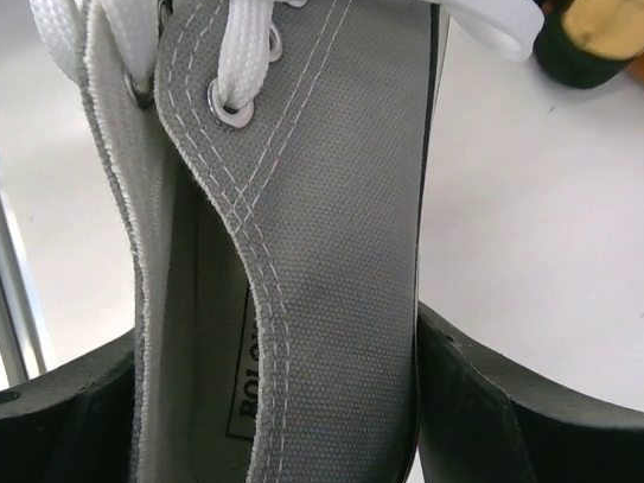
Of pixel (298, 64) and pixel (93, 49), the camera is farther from pixel (298, 64).
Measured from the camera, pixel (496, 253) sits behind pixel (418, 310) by 24 cm.
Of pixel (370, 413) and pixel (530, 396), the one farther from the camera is pixel (370, 413).
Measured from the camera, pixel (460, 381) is 9 cm away.
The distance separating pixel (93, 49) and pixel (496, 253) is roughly 34 cm.
